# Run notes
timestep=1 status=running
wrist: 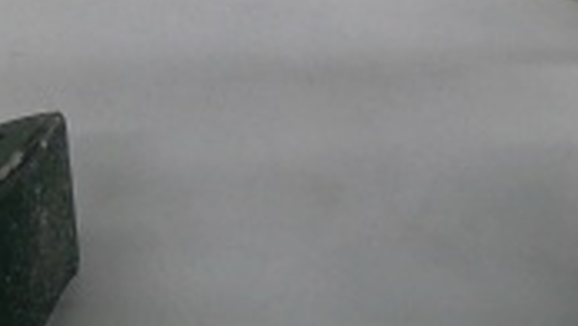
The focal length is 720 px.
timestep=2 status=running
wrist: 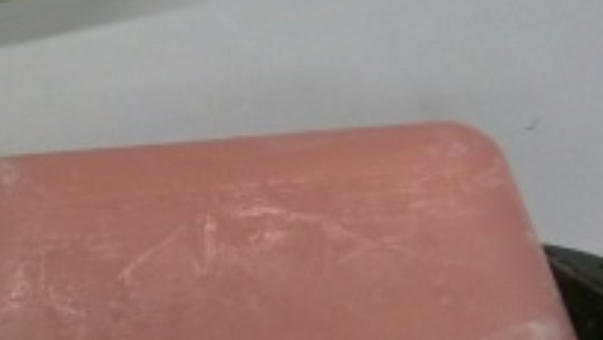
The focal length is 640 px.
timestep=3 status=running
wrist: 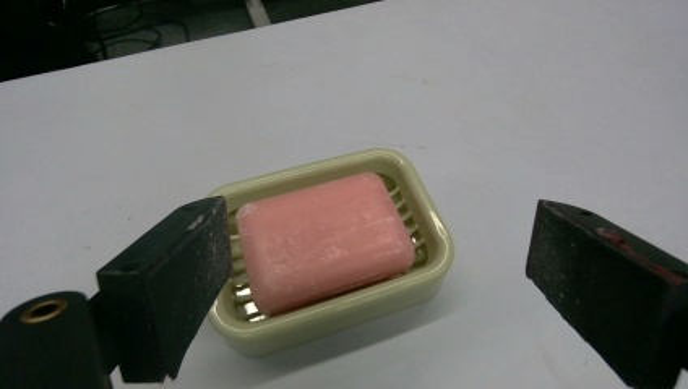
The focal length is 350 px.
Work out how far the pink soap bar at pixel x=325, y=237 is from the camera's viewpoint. The distance between the lens and the pink soap bar at pixel x=325, y=237 is 161 millimetres.
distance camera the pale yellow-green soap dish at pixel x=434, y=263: The photo places the pale yellow-green soap dish at pixel x=434, y=263 at a depth of 170 millimetres.
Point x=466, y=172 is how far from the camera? Along the camera's viewing axis, point x=466, y=172 is 238 millimetres out.
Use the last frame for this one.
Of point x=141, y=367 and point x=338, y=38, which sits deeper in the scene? Of point x=141, y=367 and point x=338, y=38, the camera is farther from point x=338, y=38.
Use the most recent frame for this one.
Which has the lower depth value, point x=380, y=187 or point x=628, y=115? Depth-wise, of point x=380, y=187 and point x=628, y=115, the nearer is point x=380, y=187.
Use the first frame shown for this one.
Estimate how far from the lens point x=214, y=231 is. Relative to the camera, point x=214, y=231 sits at a depth of 107 millimetres.
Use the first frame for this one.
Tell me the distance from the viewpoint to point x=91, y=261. Measured from the camera, point x=91, y=261 is 105 millimetres away.
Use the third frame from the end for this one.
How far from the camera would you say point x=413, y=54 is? Relative to the camera, point x=413, y=54 sits at a depth of 120 millimetres.
